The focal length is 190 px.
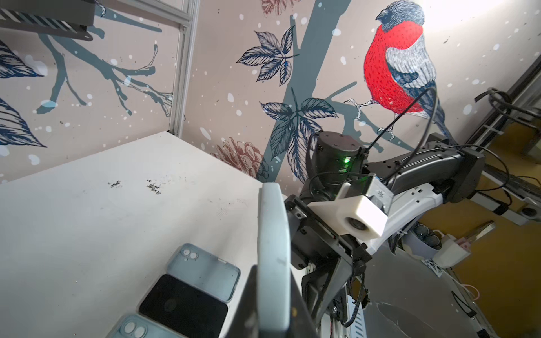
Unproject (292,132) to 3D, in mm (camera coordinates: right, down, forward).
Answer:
(89, -116, 725)

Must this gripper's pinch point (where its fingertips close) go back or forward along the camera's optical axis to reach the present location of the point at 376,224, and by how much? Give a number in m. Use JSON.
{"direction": "forward", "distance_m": 0.074}

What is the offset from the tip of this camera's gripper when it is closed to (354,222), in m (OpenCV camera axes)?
(0.084, 0.002, 0.090)

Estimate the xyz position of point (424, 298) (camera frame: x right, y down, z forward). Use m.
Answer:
(0.482, 0.390, 0.592)

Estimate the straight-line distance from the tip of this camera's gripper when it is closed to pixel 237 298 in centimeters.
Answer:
38.2

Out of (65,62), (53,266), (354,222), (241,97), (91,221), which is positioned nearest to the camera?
(354,222)

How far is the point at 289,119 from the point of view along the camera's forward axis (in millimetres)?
709

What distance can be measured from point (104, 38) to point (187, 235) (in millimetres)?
528

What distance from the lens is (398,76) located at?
565 millimetres

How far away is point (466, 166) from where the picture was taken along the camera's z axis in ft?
1.143

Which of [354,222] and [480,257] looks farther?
[480,257]

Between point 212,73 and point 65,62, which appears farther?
point 212,73

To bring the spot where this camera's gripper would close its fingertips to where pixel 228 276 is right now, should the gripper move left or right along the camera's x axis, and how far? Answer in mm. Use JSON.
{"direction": "left", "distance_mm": 92}

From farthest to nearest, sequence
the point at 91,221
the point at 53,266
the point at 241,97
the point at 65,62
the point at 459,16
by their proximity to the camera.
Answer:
1. the point at 241,97
2. the point at 459,16
3. the point at 65,62
4. the point at 91,221
5. the point at 53,266

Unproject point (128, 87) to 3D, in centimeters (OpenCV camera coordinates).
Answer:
(-45.5, -23.3, 61.6)

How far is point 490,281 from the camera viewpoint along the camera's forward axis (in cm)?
74.6

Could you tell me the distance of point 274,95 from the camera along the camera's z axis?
2.273 feet

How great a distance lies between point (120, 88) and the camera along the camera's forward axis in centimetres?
59.3

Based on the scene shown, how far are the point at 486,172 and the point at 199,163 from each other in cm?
88.5

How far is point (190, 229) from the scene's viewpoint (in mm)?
494

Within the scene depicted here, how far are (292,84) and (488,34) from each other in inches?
20.23

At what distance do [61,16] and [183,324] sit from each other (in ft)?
1.653

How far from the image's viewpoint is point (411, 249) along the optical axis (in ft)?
2.436

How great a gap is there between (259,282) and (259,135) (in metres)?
0.722

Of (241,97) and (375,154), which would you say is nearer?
(375,154)

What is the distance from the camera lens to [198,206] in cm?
56.2

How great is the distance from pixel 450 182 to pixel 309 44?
50.3 cm
